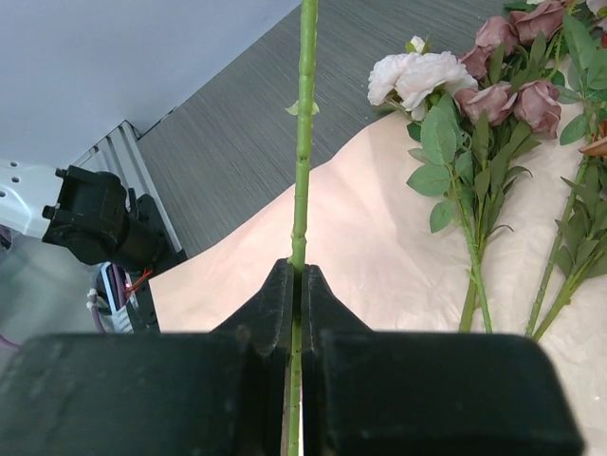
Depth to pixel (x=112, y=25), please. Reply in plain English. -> The camera is 0.571 metres from pixel (x=112, y=25).
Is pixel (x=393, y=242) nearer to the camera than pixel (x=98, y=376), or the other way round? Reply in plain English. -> I'd say pixel (x=98, y=376).
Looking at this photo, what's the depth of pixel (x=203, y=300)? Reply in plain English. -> Somewhere near 0.428 metres.
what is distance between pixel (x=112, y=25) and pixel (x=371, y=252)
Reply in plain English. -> That's roughly 0.535 metres.
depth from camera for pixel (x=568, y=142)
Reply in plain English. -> About 0.342 metres.
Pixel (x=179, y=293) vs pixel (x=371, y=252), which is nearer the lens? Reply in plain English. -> Pixel (x=371, y=252) is nearer the lens.
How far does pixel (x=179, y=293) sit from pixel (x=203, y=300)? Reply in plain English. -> Roughly 0.039 metres.
